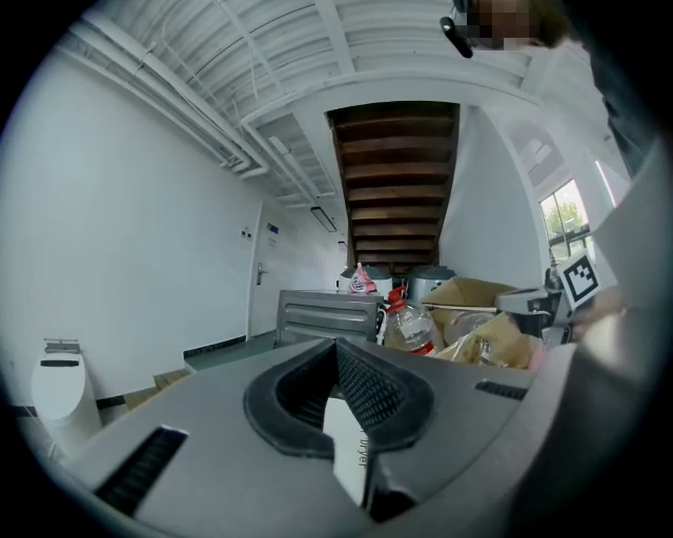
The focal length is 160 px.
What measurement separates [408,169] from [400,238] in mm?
995

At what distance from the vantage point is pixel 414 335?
0.694 m

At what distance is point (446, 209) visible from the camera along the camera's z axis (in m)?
1.675

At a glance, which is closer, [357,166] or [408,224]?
[357,166]

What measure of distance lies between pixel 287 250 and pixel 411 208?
7.189ft

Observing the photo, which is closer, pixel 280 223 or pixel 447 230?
pixel 447 230

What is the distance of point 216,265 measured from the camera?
5.037 feet

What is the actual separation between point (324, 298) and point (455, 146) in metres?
1.861

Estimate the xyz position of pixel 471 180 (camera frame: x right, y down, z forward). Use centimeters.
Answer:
(141.8, -87.5, 121.8)

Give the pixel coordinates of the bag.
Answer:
(492, 345)

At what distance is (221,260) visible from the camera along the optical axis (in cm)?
159.8

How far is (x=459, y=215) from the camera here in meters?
1.595

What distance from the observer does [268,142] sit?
1.388 metres

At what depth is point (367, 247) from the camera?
2394 millimetres

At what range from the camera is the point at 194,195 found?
1205 millimetres

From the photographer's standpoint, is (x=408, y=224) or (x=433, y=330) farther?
(x=408, y=224)

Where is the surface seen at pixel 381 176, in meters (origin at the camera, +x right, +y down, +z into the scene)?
(0.508, -0.971, 1.565)

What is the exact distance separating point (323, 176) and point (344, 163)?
2.479 feet
